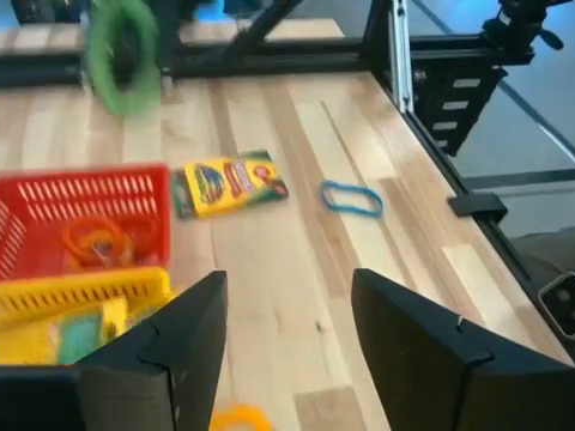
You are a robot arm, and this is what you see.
- Find the distance between pixel 139,305 and the camera. No need to be exact. Tell me briefly.
- About 27 cm.
- Pixel 200,224 vs pixel 236,398: is the first one farther from the camera? (yes/no)
- yes
- Which lies at a shorter distance from the camera: pixel 448,402 or pixel 346,359? Answer in a sentence.
- It looks like pixel 448,402 is nearer.
- Quick sanity check: pixel 35,50 more than 90 cm out from the camera? (yes/no)
- no
- Give me the depth of pixel 188,172. No need to be exact. Answer in a sentence.
- It's 41 cm away.
- I need the actual distance from pixel 346,359 to pixel 200,224, not the on-screen one. No need to be exact. Answer in a sentence.
- That's roughly 18 cm.
- Kindly provide the distance between pixel 236,398 and pixel 188,172. No need to be exact. Answer in a sentence.
- It's about 23 cm.
